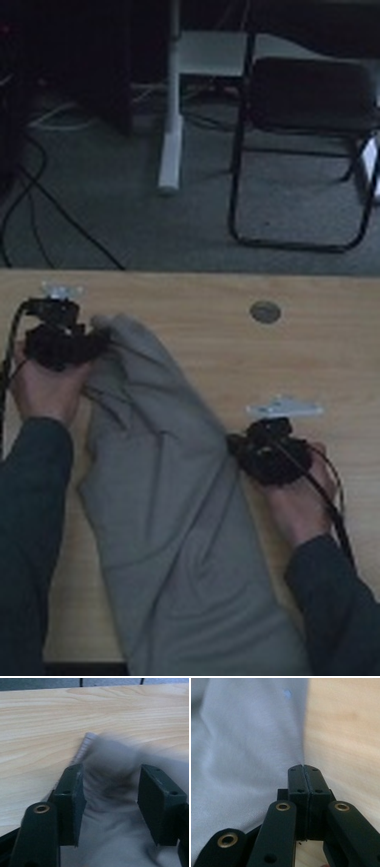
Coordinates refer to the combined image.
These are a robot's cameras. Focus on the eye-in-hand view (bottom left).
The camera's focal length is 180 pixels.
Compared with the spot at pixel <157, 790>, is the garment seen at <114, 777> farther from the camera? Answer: Yes
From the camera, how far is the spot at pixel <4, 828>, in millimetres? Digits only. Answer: 166
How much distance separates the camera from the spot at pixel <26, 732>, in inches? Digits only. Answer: 8.9
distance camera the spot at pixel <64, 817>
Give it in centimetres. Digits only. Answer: 7.9
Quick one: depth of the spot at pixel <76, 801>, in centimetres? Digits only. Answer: 8.1
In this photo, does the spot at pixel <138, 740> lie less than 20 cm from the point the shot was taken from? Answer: No
